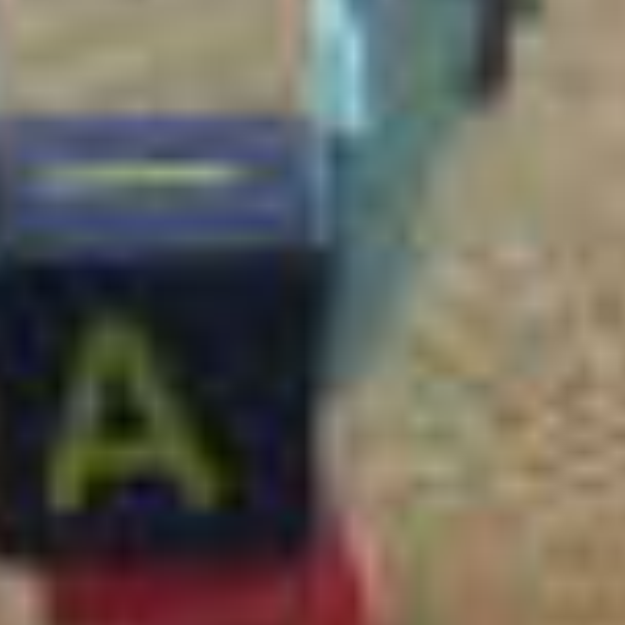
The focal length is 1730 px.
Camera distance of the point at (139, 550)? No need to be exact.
approx. 19 centimetres
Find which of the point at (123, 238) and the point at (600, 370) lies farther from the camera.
the point at (600, 370)
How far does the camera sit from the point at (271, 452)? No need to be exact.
approx. 19 centimetres
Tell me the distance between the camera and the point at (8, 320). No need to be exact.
approx. 18 centimetres
